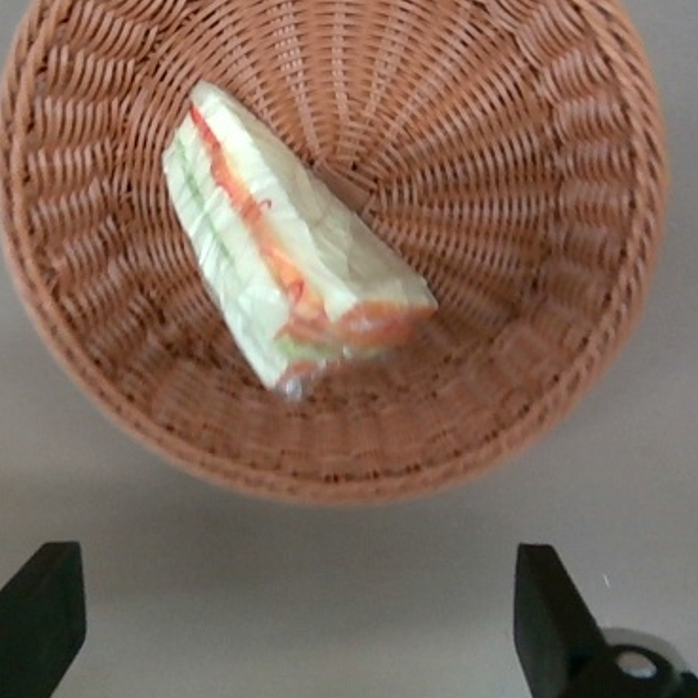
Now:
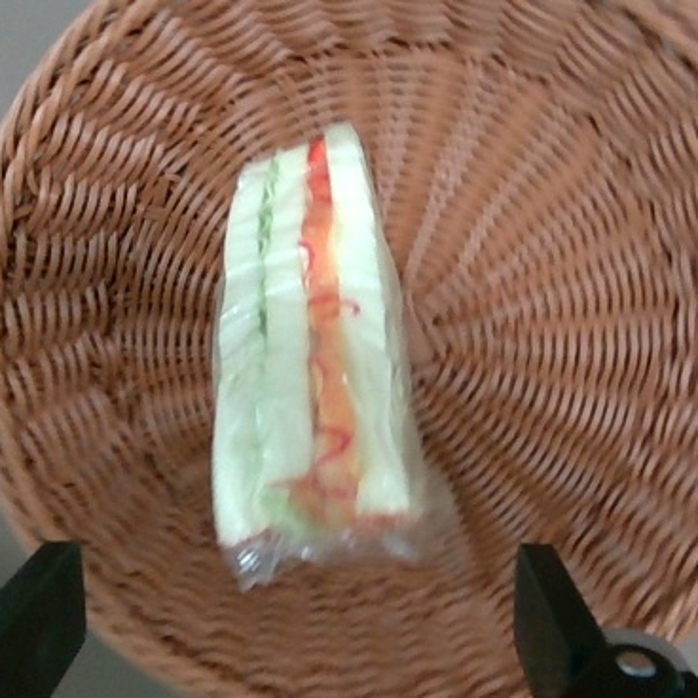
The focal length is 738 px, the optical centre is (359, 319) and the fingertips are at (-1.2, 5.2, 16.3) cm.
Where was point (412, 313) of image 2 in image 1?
[333, 173]
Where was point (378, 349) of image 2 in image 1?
[293, 219]
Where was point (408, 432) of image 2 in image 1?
[360, 256]
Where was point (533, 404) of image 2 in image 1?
[462, 216]
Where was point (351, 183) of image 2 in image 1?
[224, 122]
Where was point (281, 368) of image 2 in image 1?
[246, 267]
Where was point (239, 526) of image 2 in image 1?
[272, 372]
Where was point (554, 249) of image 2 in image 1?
[441, 86]
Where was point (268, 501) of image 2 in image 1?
[280, 348]
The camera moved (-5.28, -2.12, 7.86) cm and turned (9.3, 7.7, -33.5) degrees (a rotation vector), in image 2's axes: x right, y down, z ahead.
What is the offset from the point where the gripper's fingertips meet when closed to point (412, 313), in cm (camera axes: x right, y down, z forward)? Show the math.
Match in image 1: (333, 173)
Lens distortion: small
With the camera's turn undone = (333, 173) rotated by (-9.3, -7.7, 33.5) degrees = (290, 269)
Parallax in x = 290 - 412 = -122 px
Pixels from centre = 290 - 359 = -69 px
Depth = (focal length · move right - pixels from centre · move ahead) / parallax = (738 · (-5.28) - (-69) · 7.86) / (-122) = (-3896.64 - (-542.34)) / (-122) = -3354.3 / (-122) = 27.5 cm
Right of the camera = (x - centre x) · depth / focal length = (412 - 359) · 27.5 / 738 = 2.0 cm
Down from the camera = (y - centre y) · depth / focal length = (313 - 319) · 27.5 / 738 = -0.2 cm
Offset = (right, down, depth) - fingertips = (2.0, -0.2, 27.5) - (-1.2, 5.2, 16.3) = (3.2, -5.4, 11.2) cm
Between the fingers? no
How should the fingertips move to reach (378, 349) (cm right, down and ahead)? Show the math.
Match in image 1: (293, 219)
Lens distortion: small
With the camera's turn undone = (293, 219) rotated by (-9.3, -7.7, 33.5) degrees = (231, 284)
Parallax in x = 231 - 378 = -147 px
Pixels from centre = 231 - 359 = -128 px
Depth = (focal length · move right - pixels from centre · move ahead) / parallax = (738 · (-5.28) - (-128) · 7.86) / (-147) = (-3896.64 - (-1006.08)) / (-147) = -2890.56 / (-147) = 19.7 cm
Right of the camera = (x - centre x) · depth / focal length = (378 - 359) · 19.7 / 738 = 0.5 cm
Down from the camera = (y - centre y) · depth / focal length = (349 - 319) · 19.7 / 738 = 0.8 cm
Offset = (right, down, depth) - fingertips = (0.5, 0.8, 19.7) - (-1.2, 5.2, 16.3) = (1.7, -4.4, 3.4) cm
Between the fingers? no
